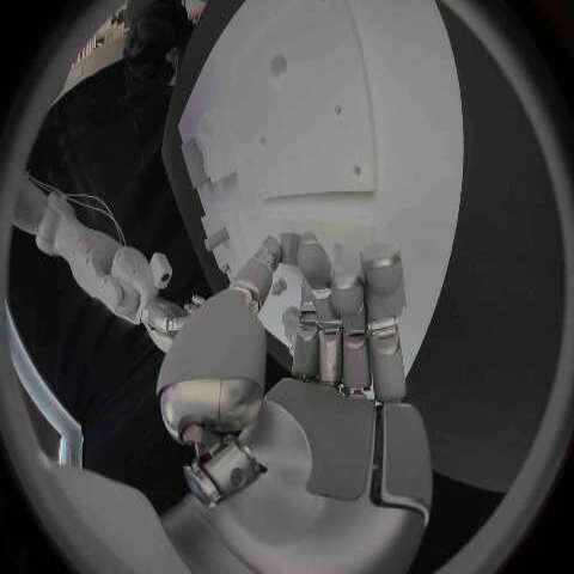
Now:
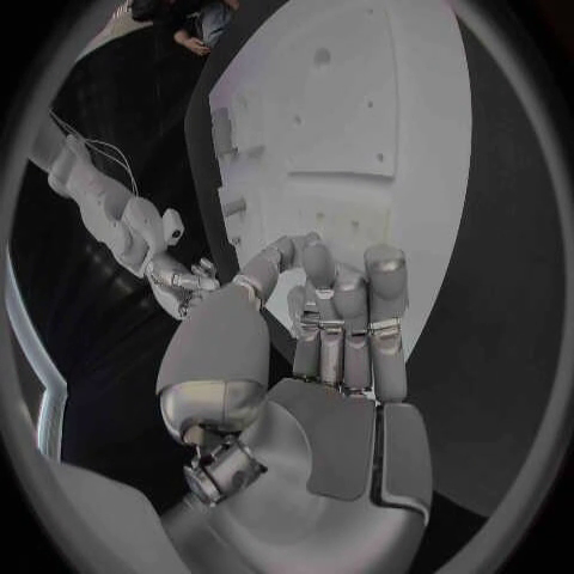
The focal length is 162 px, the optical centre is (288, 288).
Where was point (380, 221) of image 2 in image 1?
[365, 241]
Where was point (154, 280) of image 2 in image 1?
[150, 326]
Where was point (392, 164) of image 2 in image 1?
[372, 176]
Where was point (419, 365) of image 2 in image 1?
[421, 372]
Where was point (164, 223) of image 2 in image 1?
[152, 268]
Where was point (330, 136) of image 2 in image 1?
[300, 155]
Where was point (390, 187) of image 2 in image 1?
[372, 201]
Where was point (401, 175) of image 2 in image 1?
[383, 186]
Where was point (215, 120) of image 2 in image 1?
[187, 151]
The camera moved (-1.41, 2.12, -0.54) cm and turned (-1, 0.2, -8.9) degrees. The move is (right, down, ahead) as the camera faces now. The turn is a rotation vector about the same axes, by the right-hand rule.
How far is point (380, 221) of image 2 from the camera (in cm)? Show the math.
Match in image 1: (365, 241)
Lens distortion: too large to triangulate
Depth by eye: about 10.6 cm
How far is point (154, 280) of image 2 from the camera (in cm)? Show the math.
Match in image 1: (150, 326)
Lens distortion: too large to triangulate
Depth by eye: about 22.9 cm
